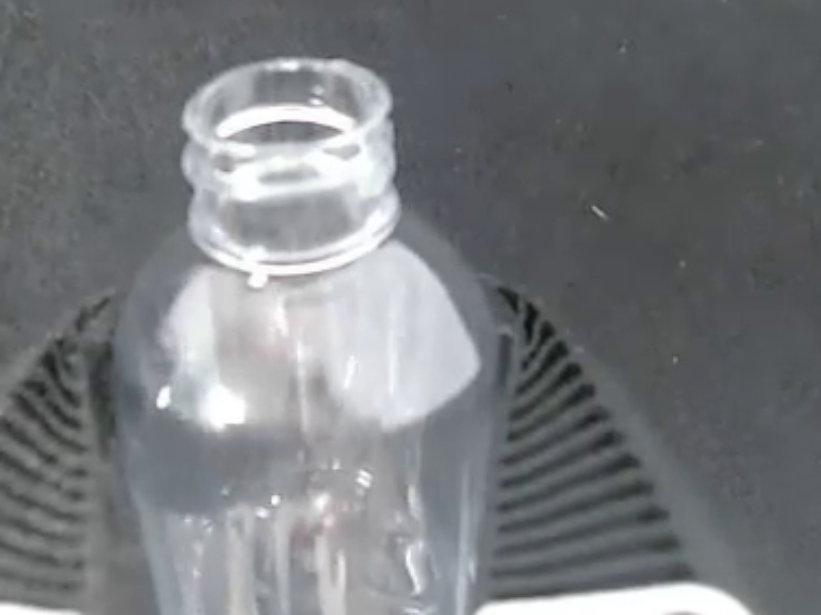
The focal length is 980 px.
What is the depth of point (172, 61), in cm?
20.9
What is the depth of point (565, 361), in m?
0.112
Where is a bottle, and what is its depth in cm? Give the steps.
Location: (302, 346)
Endpoints: (118, 384), (494, 384)
Size in the image = 494 - 118 = 376 px
Actual size ~ 4.5 cm
Distance = focal length * actual size / size in the image = 980 * 4.5 / 376 = 11.7 cm
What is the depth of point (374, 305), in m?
0.115
